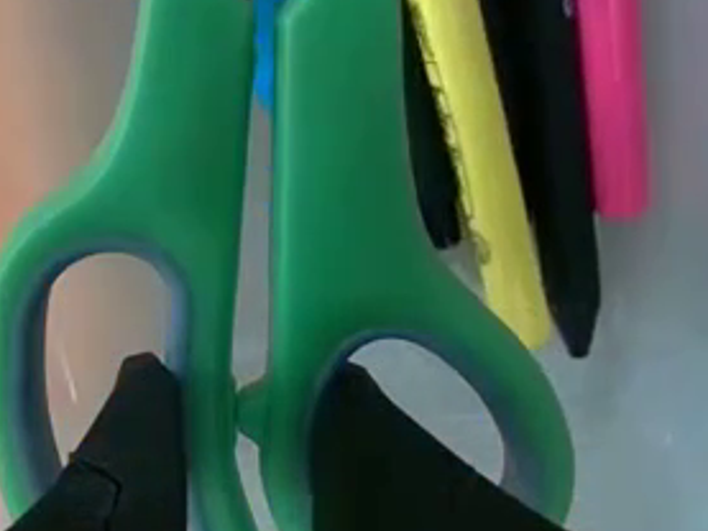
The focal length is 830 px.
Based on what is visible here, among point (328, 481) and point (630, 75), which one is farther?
point (630, 75)

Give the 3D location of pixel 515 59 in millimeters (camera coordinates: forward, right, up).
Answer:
(142, 25, 34)

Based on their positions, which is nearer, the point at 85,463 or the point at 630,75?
the point at 85,463

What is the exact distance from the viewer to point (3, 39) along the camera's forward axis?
14.4 cm

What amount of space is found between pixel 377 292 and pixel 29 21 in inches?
3.65

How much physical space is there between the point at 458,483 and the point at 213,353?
32 mm

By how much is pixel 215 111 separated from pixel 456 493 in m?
0.04

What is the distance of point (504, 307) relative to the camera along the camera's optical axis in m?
0.15

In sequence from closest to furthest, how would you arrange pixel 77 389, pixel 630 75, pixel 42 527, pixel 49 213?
pixel 42 527
pixel 49 213
pixel 630 75
pixel 77 389

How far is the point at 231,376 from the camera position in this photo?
96mm

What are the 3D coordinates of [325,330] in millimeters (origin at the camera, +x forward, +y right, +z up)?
(93, -3, -7)

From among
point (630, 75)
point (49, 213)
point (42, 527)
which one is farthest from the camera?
point (630, 75)

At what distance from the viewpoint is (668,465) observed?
0.18 meters

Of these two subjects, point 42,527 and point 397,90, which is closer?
point 42,527

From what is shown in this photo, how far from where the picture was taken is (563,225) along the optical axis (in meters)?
0.15

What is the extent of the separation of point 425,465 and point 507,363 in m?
0.03

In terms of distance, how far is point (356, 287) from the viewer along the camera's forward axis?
92 millimetres

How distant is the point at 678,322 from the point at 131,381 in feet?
0.38

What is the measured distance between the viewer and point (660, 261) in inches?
6.51

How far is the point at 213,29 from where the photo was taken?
8.2 centimetres

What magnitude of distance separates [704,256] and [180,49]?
117 millimetres

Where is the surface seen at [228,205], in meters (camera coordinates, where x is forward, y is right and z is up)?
(0.089, -0.014, 0.006)

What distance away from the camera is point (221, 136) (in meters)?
0.09
